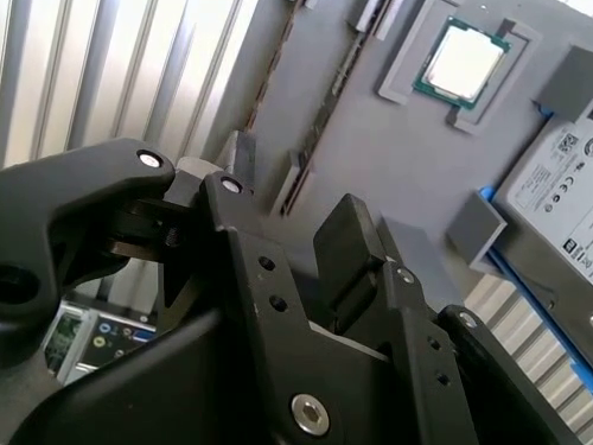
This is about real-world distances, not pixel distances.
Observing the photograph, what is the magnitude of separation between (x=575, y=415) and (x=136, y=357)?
46.9 centimetres

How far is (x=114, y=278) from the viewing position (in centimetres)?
31.2

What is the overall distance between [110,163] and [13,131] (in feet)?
0.670

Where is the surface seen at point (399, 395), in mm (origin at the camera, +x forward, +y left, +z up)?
(83, -18, -30)

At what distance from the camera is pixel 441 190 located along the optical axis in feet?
0.946

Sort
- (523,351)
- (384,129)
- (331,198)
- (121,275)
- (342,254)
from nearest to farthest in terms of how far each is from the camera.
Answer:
(342,254), (384,129), (331,198), (121,275), (523,351)

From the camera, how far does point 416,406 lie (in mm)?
78

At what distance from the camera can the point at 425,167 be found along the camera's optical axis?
0.280 metres

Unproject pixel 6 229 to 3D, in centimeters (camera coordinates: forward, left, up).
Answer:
(6.6, 4.2, -0.1)

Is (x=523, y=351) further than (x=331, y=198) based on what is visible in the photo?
Yes

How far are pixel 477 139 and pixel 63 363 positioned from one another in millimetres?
275

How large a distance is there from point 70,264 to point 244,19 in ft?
0.599

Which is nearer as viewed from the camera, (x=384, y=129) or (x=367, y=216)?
(x=367, y=216)

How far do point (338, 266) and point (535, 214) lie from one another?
0.162 meters

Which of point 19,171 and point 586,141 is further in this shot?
point 586,141

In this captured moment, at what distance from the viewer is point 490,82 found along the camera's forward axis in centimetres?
24.5

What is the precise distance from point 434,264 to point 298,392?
0.219m

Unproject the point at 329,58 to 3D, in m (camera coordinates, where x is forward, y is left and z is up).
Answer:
(0.242, -0.017, 0.085)

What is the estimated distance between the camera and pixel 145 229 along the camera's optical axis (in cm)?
10.3

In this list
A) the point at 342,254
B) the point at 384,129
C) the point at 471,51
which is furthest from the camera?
the point at 384,129

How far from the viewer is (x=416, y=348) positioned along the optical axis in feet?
0.305

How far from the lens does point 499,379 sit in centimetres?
10.4

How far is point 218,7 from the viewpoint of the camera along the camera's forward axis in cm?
22.9
